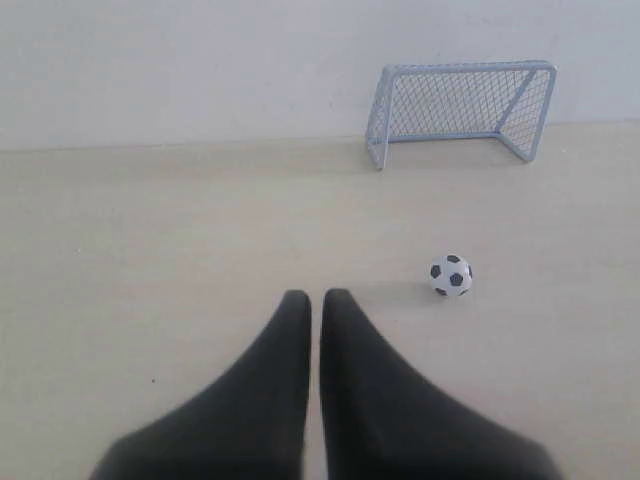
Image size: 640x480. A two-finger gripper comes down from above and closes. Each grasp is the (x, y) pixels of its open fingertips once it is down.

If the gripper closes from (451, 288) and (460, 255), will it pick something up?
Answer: No

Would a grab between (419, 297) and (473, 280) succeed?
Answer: Yes

